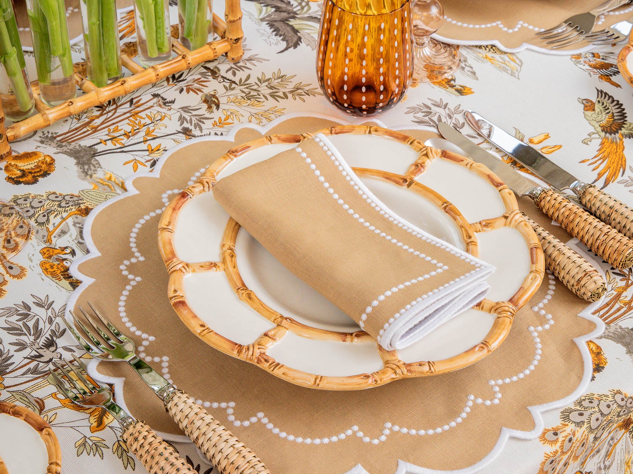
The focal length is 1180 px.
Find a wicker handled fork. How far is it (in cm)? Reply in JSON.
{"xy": [177, 407], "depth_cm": 79.9}
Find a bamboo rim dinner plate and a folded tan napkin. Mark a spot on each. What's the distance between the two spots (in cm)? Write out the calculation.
Bamboo rim dinner plate: pixel (307, 319), depth ≈ 85.2 cm
Folded tan napkin: pixel (351, 244), depth ≈ 86.3 cm
Offset across the image ≈ 6.3 cm
Depth offset = 86.3 - 85.2 = 1.1 cm
Distance = √(offset across the image² + depth offset²) = √(6.3² + 1.1²) = 6.4 cm
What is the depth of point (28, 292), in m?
0.901
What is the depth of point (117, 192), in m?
0.982
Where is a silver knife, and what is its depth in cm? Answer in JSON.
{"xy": [584, 192], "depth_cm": 97.0}
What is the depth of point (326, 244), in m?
0.863
